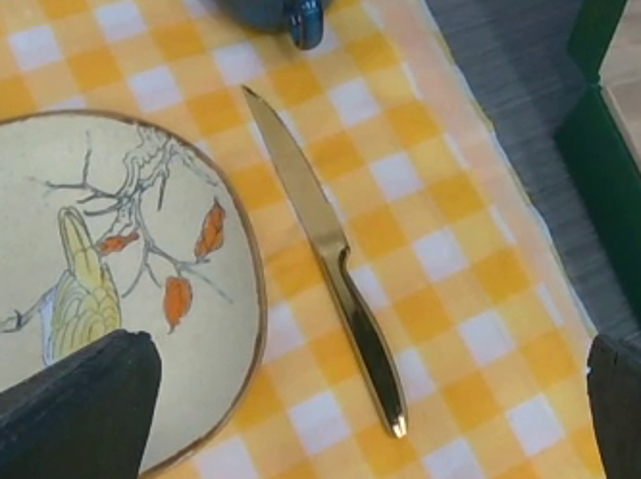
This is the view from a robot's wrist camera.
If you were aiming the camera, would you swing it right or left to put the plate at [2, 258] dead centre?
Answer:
left
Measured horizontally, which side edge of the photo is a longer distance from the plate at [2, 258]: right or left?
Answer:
right
